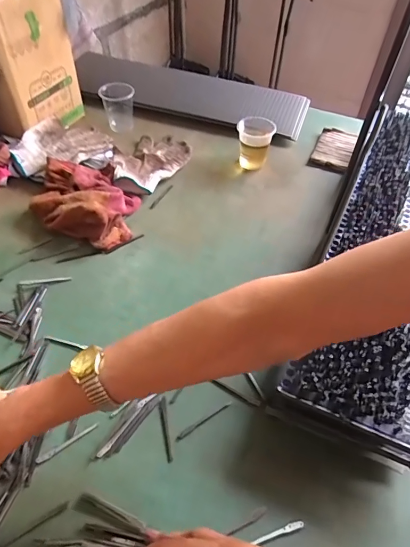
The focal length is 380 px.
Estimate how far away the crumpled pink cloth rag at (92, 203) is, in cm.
61.6
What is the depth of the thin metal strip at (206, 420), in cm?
41.3
